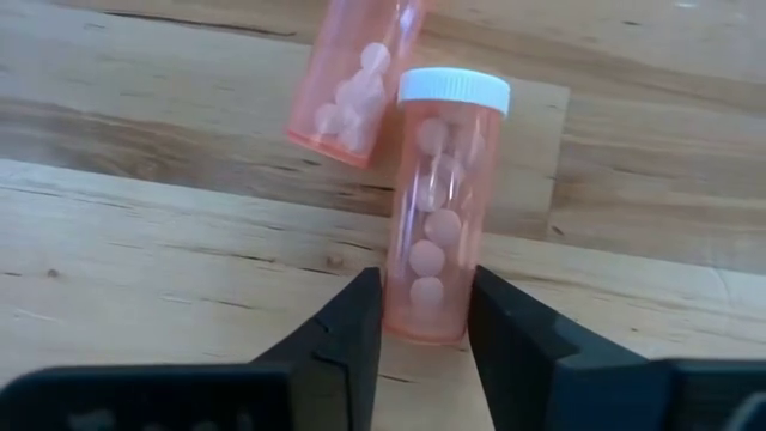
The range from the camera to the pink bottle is 3.7 inches.
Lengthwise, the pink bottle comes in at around 2.6 inches.
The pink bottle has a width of 0.9 inches.
